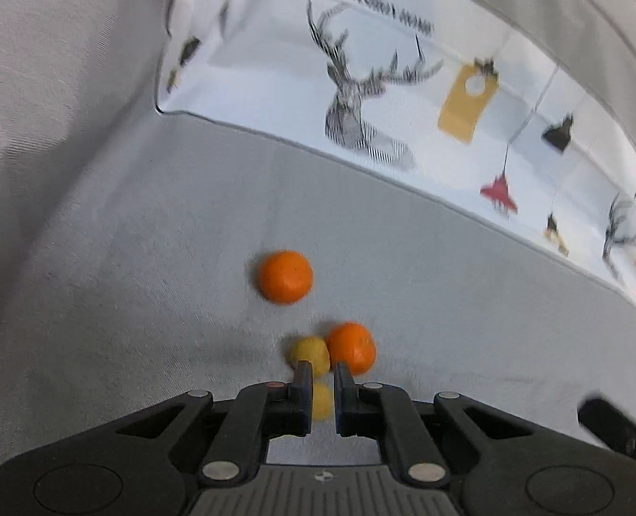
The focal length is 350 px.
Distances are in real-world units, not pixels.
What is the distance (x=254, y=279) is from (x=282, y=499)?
217mm

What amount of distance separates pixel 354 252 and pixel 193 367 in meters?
0.17

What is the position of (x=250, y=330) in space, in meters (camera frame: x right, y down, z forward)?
(-0.048, 0.051, 0.241)

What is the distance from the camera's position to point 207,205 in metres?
0.28

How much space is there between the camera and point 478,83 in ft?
1.35

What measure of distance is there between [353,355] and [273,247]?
109 mm

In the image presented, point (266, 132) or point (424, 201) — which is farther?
point (424, 201)

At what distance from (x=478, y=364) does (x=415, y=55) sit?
0.39m

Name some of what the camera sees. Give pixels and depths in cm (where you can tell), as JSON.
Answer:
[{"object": "white deer-print quilt band", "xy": [384, 88]}, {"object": "grey bed sheet", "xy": [148, 276], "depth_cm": 23.2}, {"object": "orange", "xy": [352, 348], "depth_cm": 23.7}, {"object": "small yellow fruit", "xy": [321, 401]}]

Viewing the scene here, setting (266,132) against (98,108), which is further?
(266,132)

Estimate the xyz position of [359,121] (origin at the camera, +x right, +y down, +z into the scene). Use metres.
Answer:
(0.051, -0.175, 0.420)

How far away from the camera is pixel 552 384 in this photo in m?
0.33

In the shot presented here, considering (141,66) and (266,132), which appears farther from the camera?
(266,132)

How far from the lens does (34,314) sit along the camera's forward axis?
17.7 cm

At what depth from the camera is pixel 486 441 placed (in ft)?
0.21

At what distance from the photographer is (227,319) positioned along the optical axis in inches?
9.41

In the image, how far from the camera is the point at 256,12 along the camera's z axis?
0.34 metres

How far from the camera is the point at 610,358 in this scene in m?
0.41
